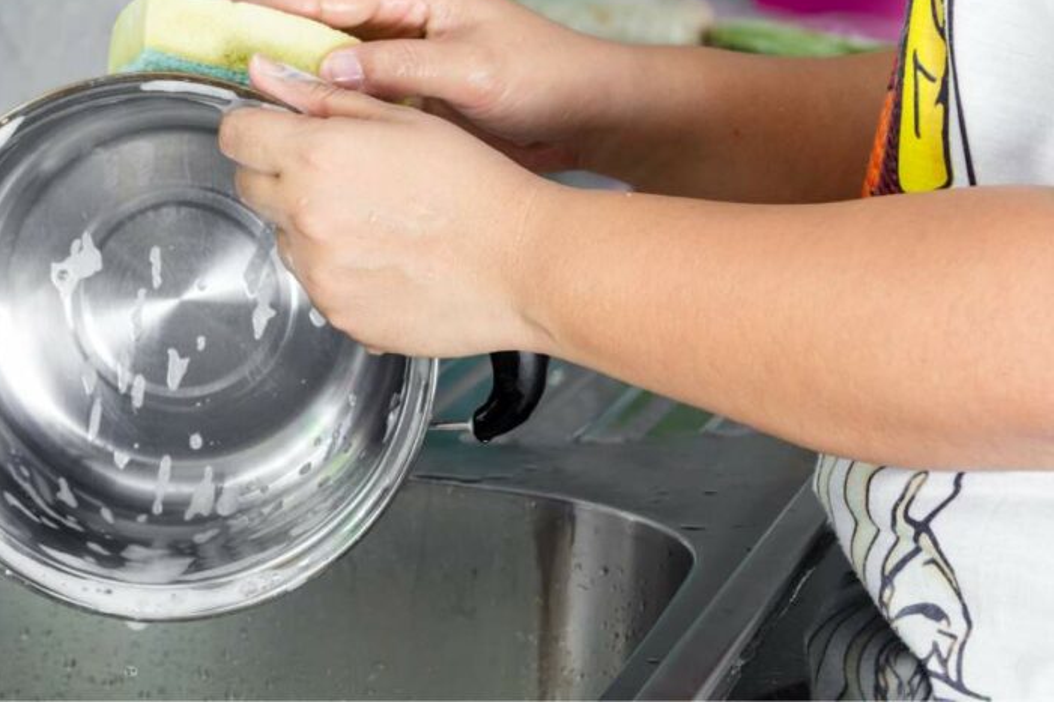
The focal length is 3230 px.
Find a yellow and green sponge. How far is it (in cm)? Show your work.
Location: (212, 38)
Edges: (113, 35), (357, 41)
Apparent size = √((357 − 113)² + (41 − 35)²) = 244 px
True size ≈ 9.8 cm
Distance = focal length × true size / apparent size = 3230 × 9.8 / 244 = 129.7 cm
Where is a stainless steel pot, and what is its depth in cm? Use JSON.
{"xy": [118, 366], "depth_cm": 133.4}
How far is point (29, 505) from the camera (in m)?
1.306
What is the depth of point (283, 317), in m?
1.339
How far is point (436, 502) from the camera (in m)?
1.491
